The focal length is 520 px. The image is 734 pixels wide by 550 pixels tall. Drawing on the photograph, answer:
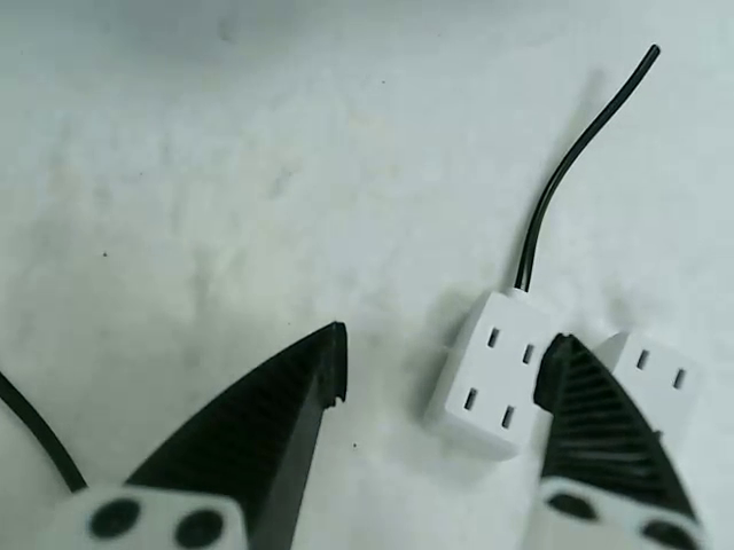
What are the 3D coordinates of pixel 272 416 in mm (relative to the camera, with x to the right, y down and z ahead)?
(-17, 28, 99)

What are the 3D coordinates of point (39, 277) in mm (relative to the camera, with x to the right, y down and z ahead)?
(-121, 4, 198)

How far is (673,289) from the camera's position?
0.192 meters

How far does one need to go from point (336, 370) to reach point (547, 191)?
0.122 m

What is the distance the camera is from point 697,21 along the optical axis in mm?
244

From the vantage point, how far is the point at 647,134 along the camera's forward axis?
0.714 feet

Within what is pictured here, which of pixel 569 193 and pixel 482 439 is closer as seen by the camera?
pixel 482 439

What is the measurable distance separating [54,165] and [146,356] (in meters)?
0.096

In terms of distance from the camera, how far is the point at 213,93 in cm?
23.1

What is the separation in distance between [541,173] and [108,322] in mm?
175

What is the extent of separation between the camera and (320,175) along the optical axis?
0.212 meters

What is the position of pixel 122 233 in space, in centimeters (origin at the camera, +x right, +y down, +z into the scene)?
(-9.3, -1.3, 20.4)

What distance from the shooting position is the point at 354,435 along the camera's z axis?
172mm

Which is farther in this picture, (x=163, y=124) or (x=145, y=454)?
(x=163, y=124)

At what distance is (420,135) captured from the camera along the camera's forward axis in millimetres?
219

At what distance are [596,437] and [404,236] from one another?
0.384 ft

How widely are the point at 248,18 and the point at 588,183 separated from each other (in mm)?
170

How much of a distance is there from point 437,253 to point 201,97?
12.6 cm

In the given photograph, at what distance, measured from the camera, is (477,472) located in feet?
0.550

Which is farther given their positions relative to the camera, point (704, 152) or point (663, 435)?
point (704, 152)

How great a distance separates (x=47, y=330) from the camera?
0.619 feet
